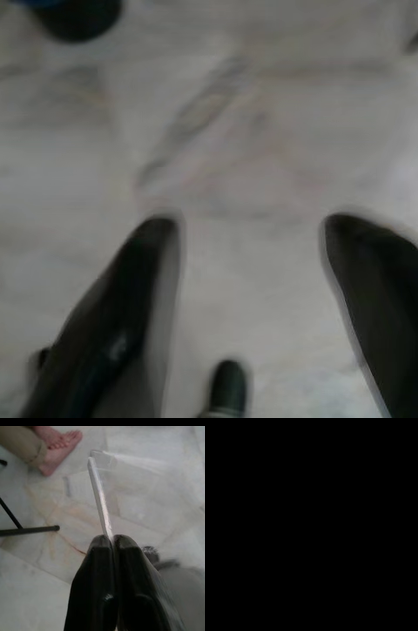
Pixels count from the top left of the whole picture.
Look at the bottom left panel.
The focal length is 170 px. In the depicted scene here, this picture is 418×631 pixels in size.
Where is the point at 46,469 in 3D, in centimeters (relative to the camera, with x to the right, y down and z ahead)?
(-22.7, -23.7, 69.5)

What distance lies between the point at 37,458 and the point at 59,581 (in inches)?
18.29

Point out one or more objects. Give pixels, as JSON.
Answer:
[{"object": "clear plastic package", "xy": [143, 498]}]

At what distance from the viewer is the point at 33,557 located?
0.721 meters

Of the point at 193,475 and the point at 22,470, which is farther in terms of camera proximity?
the point at 22,470

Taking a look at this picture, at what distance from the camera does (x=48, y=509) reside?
0.722 meters

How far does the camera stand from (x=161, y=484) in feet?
2.109

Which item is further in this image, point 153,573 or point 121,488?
point 121,488

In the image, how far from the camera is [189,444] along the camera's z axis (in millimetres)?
653

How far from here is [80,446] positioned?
713mm

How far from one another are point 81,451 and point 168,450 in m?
0.339

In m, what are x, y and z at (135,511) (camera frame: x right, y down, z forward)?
(0.123, -0.064, 0.650)

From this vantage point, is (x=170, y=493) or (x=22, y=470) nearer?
(x=170, y=493)

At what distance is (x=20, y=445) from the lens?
0.518m

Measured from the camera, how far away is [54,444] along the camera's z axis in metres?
0.669

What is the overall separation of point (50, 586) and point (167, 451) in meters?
0.694

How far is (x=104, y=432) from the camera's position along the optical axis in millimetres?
702

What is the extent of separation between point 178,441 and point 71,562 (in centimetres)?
61.6
